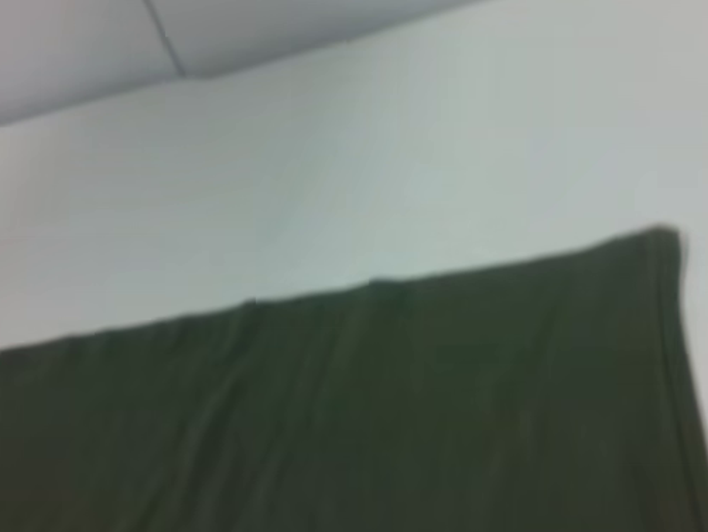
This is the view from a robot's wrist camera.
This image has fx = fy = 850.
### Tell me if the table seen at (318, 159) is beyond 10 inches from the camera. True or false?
True

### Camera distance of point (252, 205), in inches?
Roughly 25.8 inches

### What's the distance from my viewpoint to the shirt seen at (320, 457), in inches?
Roughly 16.7 inches

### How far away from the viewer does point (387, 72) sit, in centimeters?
Roughly 76.7 centimeters

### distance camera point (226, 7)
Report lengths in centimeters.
Roughly 84.7 centimeters

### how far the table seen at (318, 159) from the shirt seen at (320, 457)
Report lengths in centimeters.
Roughly 31.3 centimeters

